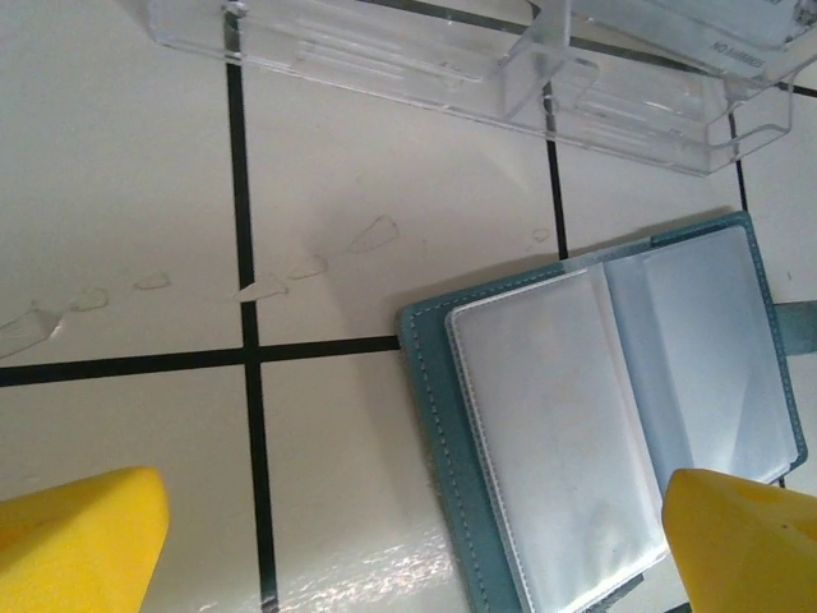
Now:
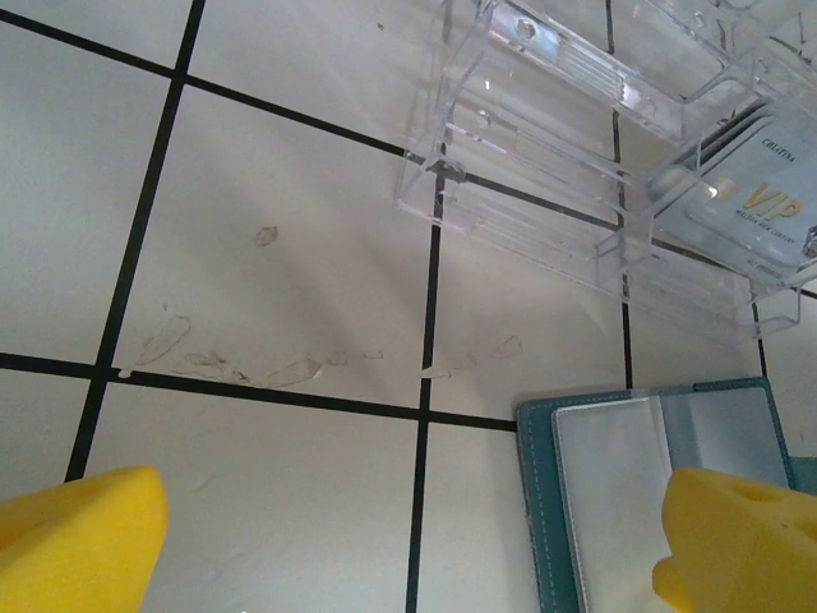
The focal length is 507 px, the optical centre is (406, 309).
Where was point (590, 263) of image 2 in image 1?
[493, 90]
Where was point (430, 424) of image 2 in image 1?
[264, 365]
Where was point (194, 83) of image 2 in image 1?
out of view
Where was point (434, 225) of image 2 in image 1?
[230, 64]
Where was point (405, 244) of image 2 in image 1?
[181, 103]
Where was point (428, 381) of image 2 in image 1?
[251, 305]
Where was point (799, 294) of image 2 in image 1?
[791, 93]
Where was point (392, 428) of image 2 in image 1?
[199, 384]
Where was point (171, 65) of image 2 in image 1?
out of view
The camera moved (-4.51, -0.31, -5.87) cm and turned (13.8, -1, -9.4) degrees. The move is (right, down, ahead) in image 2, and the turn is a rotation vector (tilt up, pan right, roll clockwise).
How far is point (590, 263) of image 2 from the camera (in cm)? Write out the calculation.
In image 1: (493, 90)
Lens distortion: small
With the camera's turn undone = (493, 90) rotated by (-13.8, 1, 9.4) degrees = (519, 239)
Parallax in x = 519 - 590 = -71 px
Pixels from centre = 519 - 406 = 113 px
Depth = (focal length × move right - pixels from centre × move ahead) / parallax = (507 × (-4.51) - 113 × (-5.87)) / (-71) = (-2286.57 - (-663.31)) / (-71) = -1623.26 / (-71) = 22.9 cm
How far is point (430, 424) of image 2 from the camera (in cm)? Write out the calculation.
In image 1: (264, 365)
Lens distortion: small
With the camera's turn undone = (264, 365) rotated by (-13.8, 1, 9.4) degrees = (248, 468)
Parallax in x = 248 - 430 = -182 px
Pixels from centre = 248 - 406 = -158 px
Depth = (focal length × move right - pixels from centre × move ahead) / parallax = (507 × (-4.51) - (-158) × (-5.87)) / (-182) = (-2286.57 - 927.46) / (-182) = -3214.03 / (-182) = 17.7 cm
